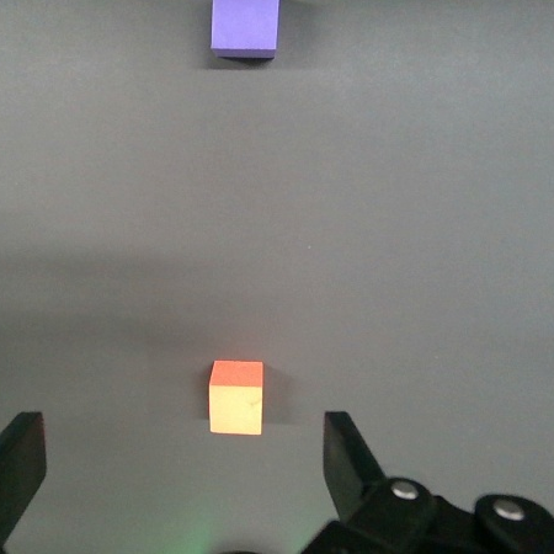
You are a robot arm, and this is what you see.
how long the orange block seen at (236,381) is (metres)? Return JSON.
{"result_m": 0.085}
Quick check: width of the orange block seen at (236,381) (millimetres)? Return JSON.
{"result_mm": 59}
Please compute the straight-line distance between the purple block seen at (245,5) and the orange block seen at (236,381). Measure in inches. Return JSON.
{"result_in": 15.4}
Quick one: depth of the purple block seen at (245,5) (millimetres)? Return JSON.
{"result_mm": 433}
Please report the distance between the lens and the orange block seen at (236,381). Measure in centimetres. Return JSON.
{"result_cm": 55.2}
